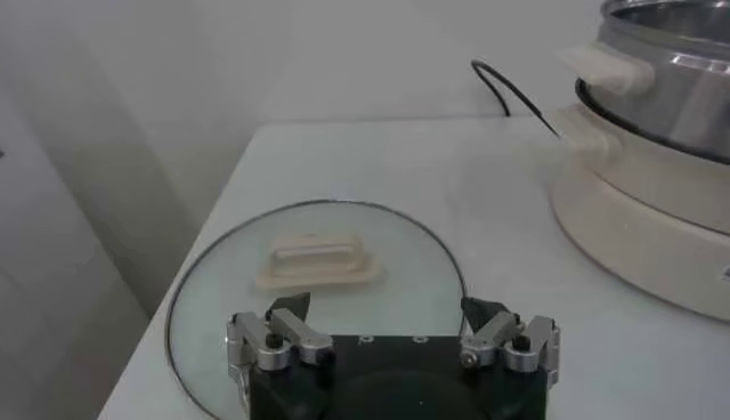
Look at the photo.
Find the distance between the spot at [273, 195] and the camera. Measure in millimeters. Maybe 503 millimeters.
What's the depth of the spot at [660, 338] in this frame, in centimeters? I'd say 32.4 centimeters.
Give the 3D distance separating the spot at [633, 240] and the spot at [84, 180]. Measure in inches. Close to 35.0 inches.
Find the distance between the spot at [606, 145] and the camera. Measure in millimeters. 324 millimeters or so.
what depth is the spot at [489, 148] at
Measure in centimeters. Close to 59.3 centimeters.
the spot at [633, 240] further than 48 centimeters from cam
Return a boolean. False
